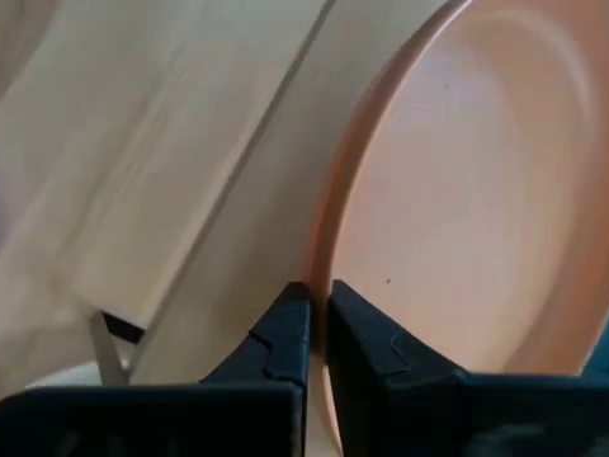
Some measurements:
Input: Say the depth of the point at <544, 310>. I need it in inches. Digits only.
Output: 7.7
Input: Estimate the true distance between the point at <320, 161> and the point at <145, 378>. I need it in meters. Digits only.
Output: 0.103
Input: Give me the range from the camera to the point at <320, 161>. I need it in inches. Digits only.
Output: 6.6
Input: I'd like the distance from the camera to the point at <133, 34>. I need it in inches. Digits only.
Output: 10.5
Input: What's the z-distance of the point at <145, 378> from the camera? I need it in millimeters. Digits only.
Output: 133
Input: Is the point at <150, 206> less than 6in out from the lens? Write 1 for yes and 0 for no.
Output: 0
